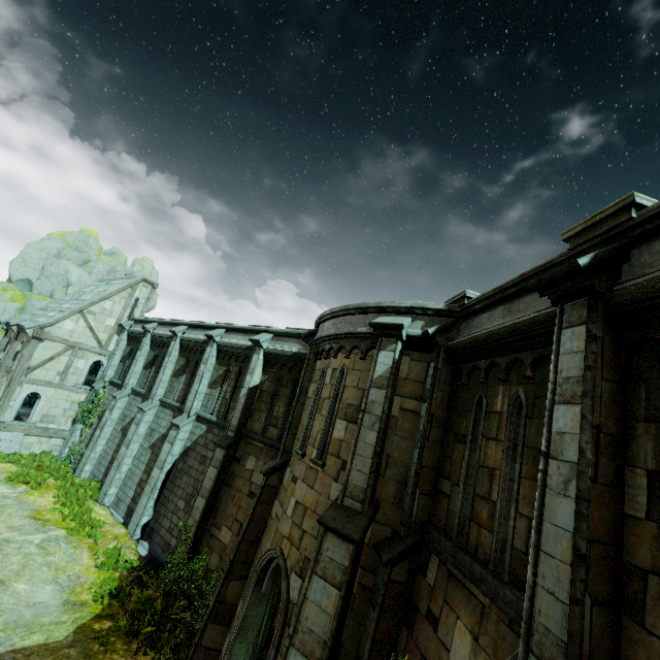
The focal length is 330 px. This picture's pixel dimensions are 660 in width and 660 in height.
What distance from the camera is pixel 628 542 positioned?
3107 mm

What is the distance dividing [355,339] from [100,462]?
1865 centimetres

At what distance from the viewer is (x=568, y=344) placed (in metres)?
3.90

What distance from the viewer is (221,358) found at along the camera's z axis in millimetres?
16672

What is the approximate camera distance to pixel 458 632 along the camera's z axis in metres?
4.70

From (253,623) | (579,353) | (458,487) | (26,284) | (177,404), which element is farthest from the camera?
(26,284)

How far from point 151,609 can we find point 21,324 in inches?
822

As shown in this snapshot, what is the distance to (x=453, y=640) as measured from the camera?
15.5ft

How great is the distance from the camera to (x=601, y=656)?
2.88m

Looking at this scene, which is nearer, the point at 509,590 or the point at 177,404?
the point at 509,590

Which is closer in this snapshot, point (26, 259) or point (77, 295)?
point (77, 295)

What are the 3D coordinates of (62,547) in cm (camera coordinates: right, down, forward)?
(-979, 794, 1207)

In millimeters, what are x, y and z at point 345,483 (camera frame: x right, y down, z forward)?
(347, 3321, 7156)

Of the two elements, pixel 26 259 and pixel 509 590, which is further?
pixel 26 259

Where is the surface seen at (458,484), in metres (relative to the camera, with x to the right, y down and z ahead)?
(2.30, 2.76, 5.91)

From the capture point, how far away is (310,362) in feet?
35.7

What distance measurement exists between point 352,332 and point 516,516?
5.29 meters

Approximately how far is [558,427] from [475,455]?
2375 mm

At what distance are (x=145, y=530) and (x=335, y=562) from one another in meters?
12.3

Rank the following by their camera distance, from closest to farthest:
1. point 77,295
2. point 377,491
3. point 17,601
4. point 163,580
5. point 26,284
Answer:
point 377,491 < point 17,601 < point 163,580 < point 77,295 < point 26,284

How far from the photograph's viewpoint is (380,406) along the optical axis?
7.37 meters

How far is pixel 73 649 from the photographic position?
850cm

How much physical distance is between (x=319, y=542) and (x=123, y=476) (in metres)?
15.1
